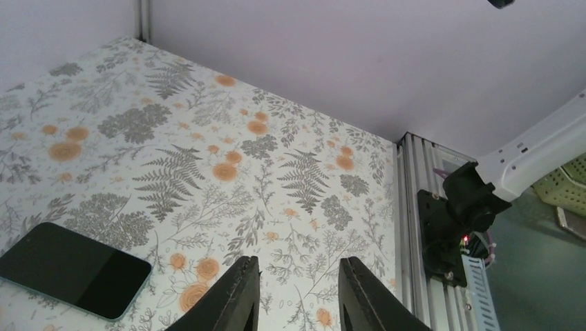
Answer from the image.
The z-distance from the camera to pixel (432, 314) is 44 cm.
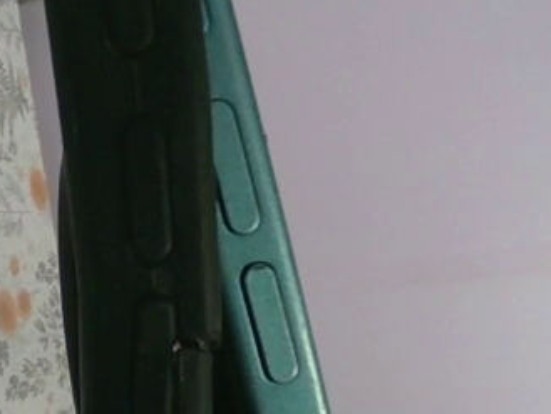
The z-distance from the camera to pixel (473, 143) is 80 cm.
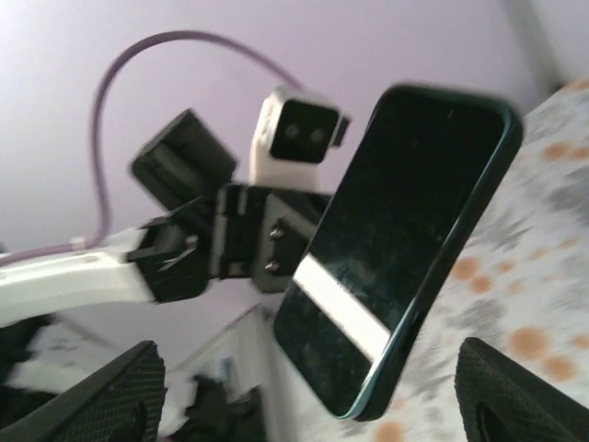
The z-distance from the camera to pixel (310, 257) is 20 cm.
